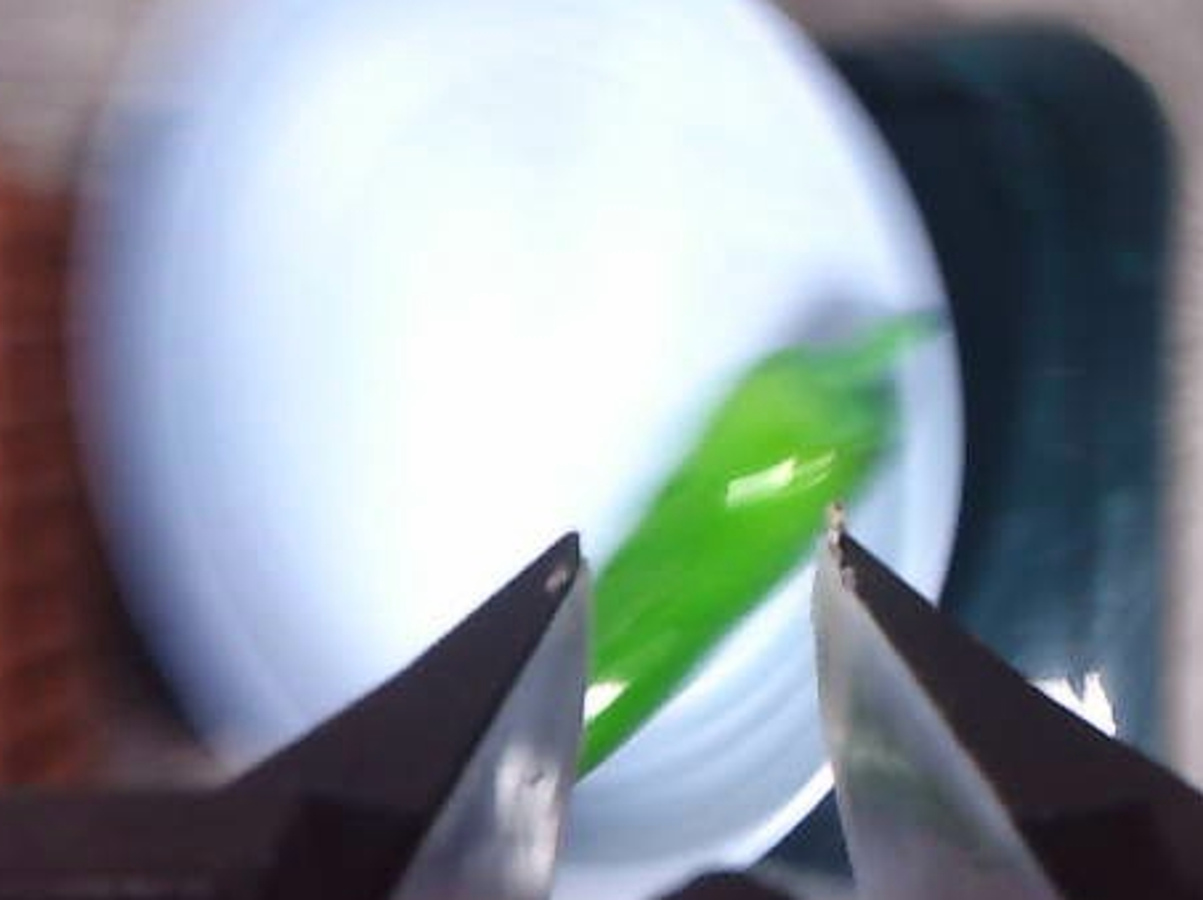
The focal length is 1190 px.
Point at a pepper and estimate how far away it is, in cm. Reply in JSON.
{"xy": [750, 513], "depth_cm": 20.4}
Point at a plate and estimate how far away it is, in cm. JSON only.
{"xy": [418, 282], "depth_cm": 27.0}
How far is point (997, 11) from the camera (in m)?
0.209
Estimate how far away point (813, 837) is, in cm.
23.9
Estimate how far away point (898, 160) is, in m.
0.220
